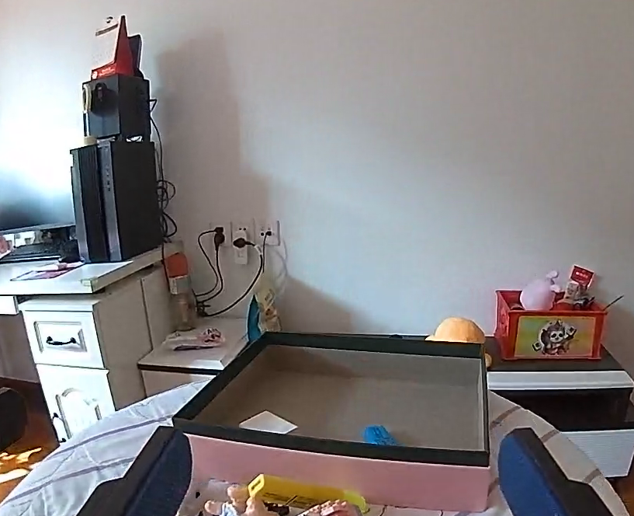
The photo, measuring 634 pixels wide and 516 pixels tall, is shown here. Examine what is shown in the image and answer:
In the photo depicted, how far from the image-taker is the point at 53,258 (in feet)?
5.03

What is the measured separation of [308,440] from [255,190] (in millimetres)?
1324

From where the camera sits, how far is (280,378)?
60.3cm

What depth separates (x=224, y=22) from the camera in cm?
154.4

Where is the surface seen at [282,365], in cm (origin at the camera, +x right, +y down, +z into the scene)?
(-4.7, 14.1, 61.8)

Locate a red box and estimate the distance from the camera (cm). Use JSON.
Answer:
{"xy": [552, 326], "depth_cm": 130.3}

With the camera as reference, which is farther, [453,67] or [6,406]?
[453,67]

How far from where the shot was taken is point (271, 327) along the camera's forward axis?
1554 mm

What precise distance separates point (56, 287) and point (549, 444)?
125.3cm

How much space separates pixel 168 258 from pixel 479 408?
131.9 centimetres

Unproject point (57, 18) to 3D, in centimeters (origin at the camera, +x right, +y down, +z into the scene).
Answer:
(-111.5, -105.7, 165.7)

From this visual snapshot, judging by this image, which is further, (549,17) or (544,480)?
(549,17)

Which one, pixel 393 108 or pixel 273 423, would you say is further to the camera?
pixel 393 108

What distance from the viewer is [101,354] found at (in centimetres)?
121.9

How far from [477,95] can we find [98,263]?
1.32 meters

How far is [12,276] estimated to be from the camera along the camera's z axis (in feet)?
4.53

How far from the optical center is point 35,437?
1653 millimetres

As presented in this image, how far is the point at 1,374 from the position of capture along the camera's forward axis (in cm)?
208.8

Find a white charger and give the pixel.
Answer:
[268,422]
